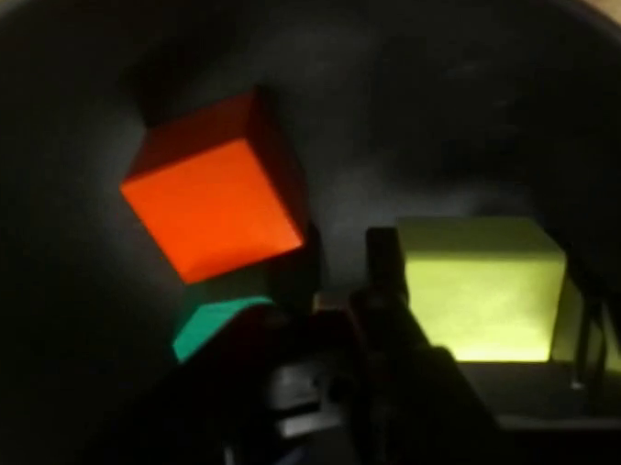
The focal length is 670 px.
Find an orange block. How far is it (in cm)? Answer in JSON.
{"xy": [214, 184], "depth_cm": 15.7}
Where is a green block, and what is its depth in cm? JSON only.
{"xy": [482, 262], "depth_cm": 14.5}
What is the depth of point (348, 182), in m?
0.189
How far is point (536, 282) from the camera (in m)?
0.145
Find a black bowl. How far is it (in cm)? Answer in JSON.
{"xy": [474, 102], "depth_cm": 17.1}
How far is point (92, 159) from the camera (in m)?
0.172
